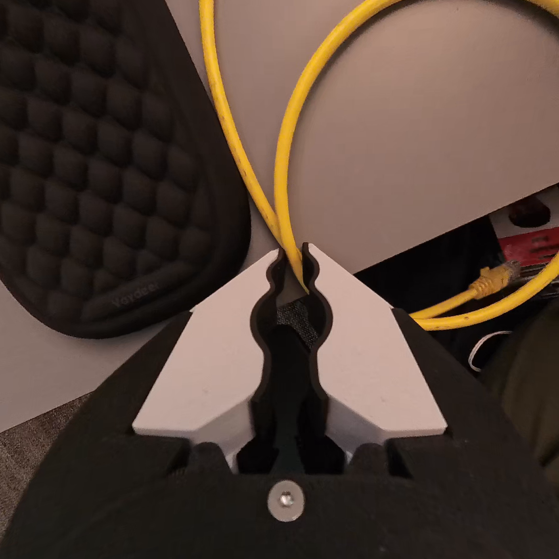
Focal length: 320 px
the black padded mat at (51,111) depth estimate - 14 cm
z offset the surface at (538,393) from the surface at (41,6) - 7 cm
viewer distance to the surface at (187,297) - 15 cm
